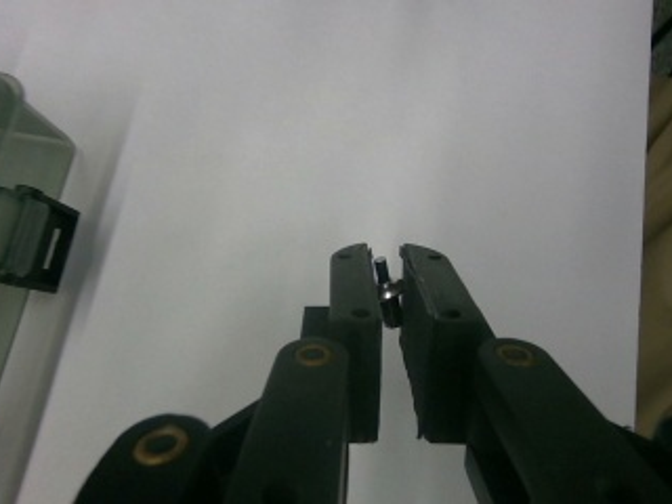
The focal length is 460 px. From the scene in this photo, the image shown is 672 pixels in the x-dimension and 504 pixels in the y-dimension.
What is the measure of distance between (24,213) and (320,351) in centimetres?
10.2

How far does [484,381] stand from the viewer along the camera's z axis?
66 mm

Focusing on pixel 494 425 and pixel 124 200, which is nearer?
pixel 494 425

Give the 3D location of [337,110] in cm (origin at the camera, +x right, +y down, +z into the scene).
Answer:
(0.0, -5.0, 16.0)

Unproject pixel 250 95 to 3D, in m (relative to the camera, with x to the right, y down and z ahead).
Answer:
(-0.030, -0.055, 0.162)

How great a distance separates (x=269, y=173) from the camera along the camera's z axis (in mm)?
155

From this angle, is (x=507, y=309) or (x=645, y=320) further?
(x=645, y=320)

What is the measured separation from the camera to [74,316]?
146 millimetres

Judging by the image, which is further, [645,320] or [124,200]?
[645,320]

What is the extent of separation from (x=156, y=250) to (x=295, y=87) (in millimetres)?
74

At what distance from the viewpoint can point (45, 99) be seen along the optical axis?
163 millimetres

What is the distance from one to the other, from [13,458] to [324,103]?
14.7 centimetres

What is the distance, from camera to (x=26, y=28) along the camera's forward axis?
16.9 centimetres

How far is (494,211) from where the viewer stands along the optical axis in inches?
5.94

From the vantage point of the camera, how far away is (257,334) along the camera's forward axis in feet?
0.471

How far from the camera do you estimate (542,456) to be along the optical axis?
1.96 inches

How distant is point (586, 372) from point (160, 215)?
14.6 cm
